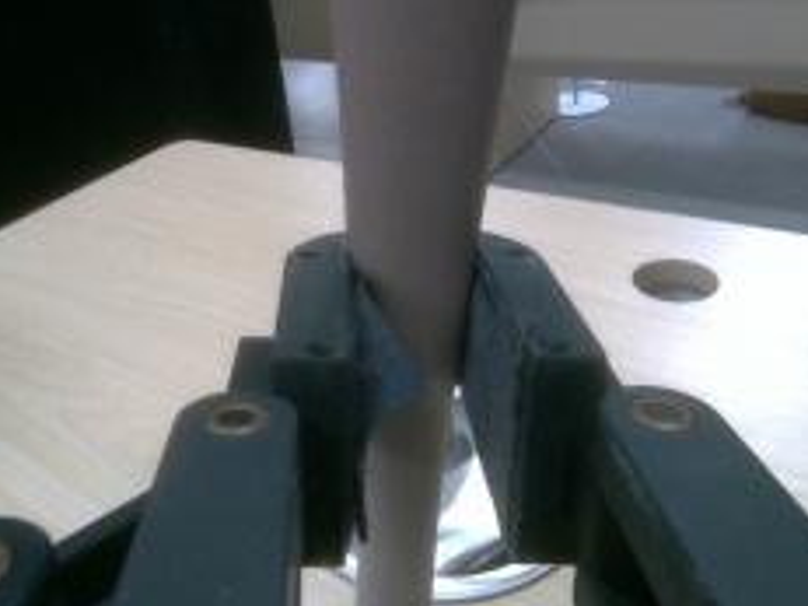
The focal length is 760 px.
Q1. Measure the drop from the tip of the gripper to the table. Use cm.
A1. around 21.2cm

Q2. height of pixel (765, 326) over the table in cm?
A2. around 0.0cm

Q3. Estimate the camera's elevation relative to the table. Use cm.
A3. around 27.4cm

